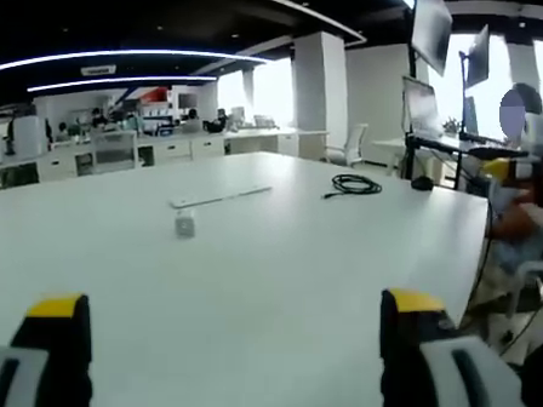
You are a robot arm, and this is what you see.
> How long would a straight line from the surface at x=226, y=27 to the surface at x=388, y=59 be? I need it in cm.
334.0
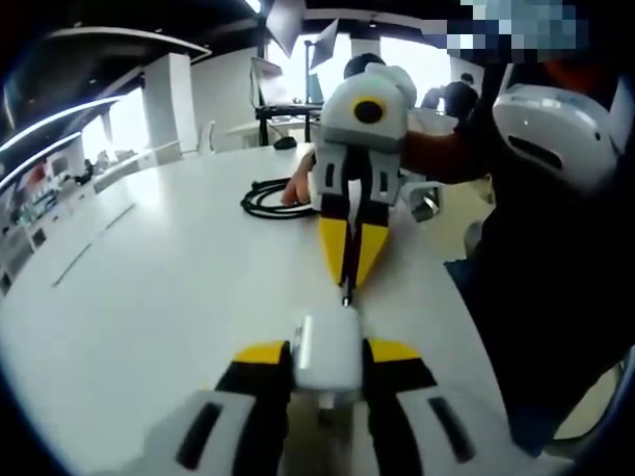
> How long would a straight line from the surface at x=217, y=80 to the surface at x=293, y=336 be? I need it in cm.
527.7
